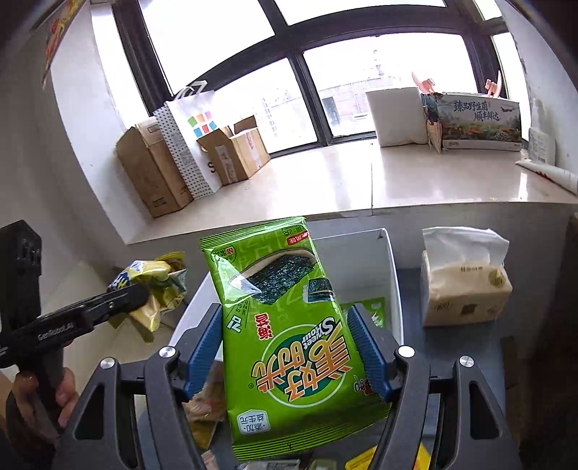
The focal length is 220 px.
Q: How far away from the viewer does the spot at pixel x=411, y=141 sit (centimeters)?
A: Approximately 52.8 cm.
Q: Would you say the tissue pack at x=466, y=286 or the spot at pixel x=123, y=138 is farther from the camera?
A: The spot at pixel x=123, y=138.
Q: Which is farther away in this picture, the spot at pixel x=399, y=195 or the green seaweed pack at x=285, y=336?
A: The spot at pixel x=399, y=195.
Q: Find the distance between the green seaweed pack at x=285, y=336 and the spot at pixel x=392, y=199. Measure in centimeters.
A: Approximately 32.2 cm.
